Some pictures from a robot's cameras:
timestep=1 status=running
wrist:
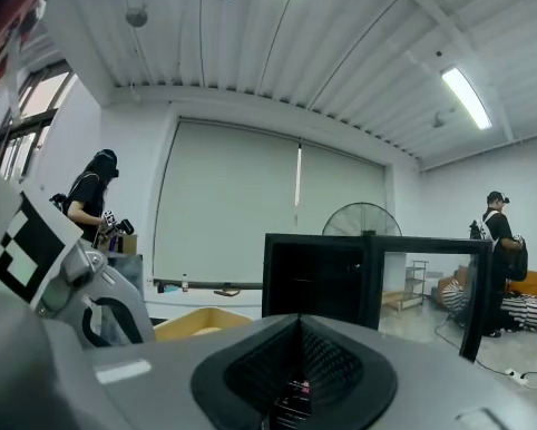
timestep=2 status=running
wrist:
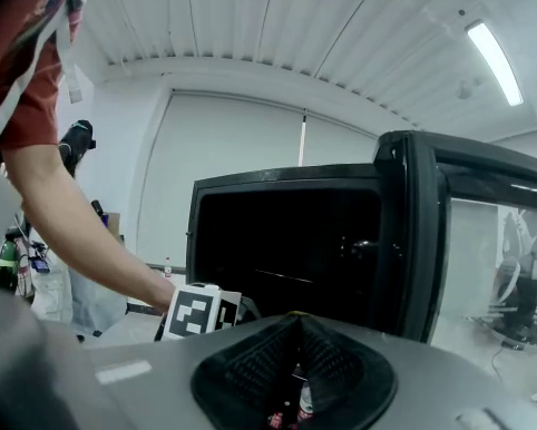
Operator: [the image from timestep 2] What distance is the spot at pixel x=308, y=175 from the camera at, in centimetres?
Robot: The camera is separated from the spot at pixel x=308, y=175 by 21 cm.
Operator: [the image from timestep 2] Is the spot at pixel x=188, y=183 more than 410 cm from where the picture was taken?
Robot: no
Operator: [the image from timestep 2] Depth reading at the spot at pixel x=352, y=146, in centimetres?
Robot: The camera is separated from the spot at pixel x=352, y=146 by 208 cm.
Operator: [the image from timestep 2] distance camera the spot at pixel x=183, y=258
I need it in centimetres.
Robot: The spot at pixel x=183, y=258 appears at a camera distance of 175 cm.
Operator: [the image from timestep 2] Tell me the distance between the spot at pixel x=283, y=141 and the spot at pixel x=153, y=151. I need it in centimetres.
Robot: From the spot at pixel x=283, y=141 to the spot at pixel x=153, y=151 it is 152 cm.
